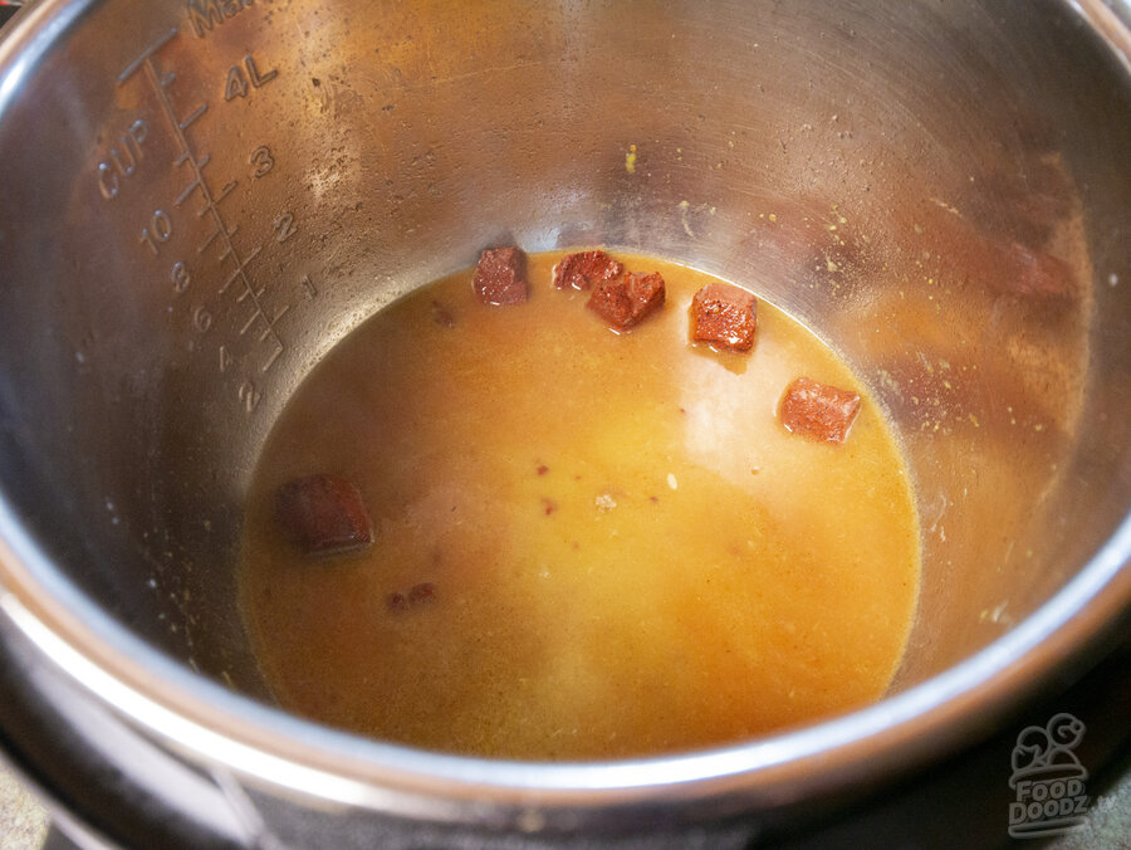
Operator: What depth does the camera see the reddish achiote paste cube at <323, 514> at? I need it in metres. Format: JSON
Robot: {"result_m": 0.36}
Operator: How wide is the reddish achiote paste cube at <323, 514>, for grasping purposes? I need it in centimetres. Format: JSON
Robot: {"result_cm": 3}
